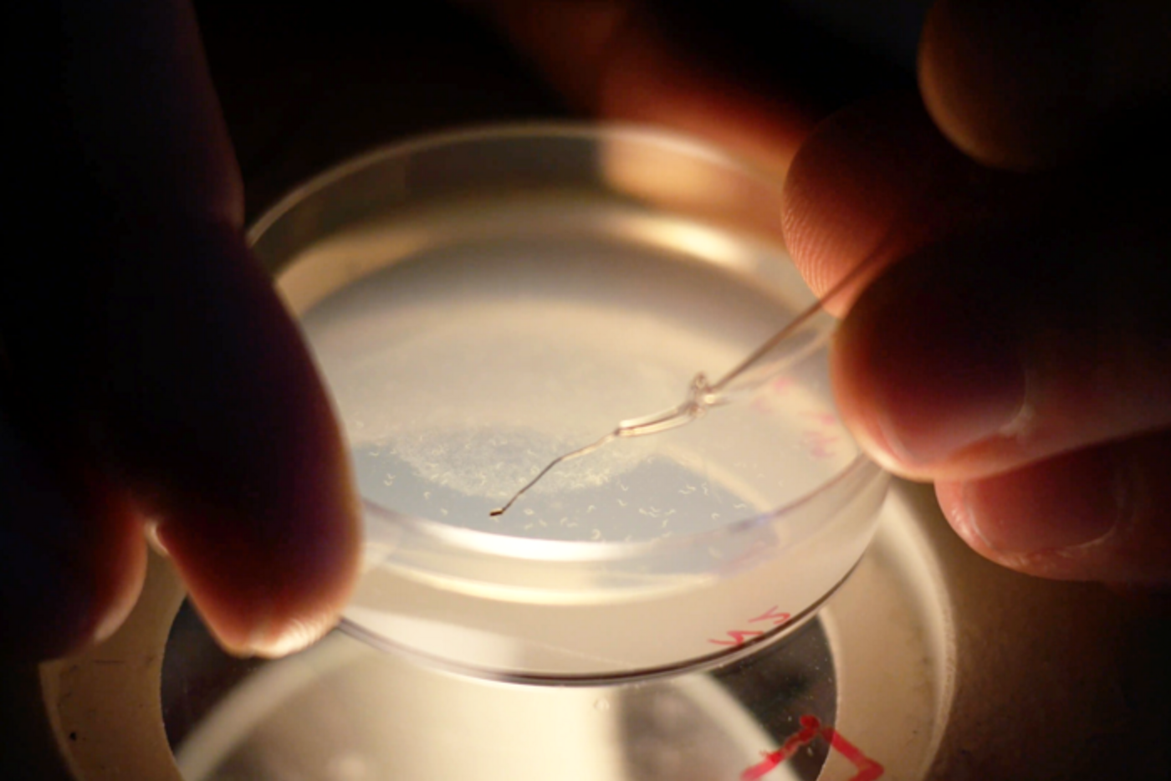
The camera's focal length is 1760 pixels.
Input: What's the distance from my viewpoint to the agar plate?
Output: 7.1 inches
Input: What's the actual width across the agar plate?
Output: 2.4 inches
